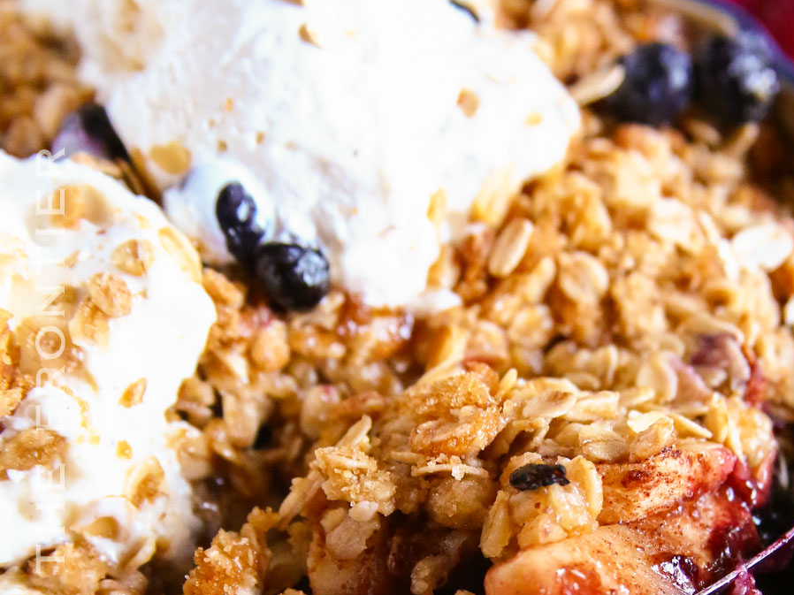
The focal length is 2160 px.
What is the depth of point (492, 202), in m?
0.301
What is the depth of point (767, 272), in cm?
31.5
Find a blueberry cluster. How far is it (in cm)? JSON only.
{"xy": [697, 81], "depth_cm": 33.1}
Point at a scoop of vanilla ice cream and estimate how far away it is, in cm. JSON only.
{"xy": [310, 74], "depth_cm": 28.9}
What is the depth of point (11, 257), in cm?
27.3
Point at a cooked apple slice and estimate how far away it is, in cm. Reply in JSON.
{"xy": [609, 583], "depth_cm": 25.7}
